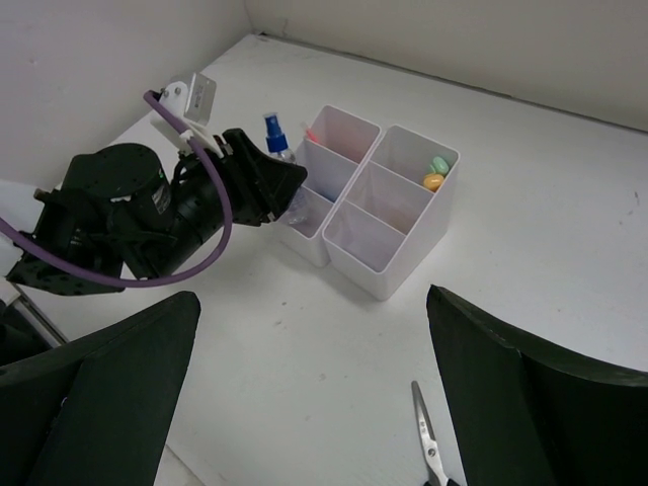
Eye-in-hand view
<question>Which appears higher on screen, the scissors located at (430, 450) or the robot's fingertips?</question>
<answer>the robot's fingertips</answer>
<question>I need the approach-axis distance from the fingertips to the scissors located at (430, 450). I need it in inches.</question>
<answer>0.6</answer>
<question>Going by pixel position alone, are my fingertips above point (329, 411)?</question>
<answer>yes</answer>
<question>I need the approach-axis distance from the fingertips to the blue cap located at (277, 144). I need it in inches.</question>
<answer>11.4</answer>
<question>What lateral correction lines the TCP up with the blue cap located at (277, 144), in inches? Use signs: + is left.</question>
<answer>1.8</answer>
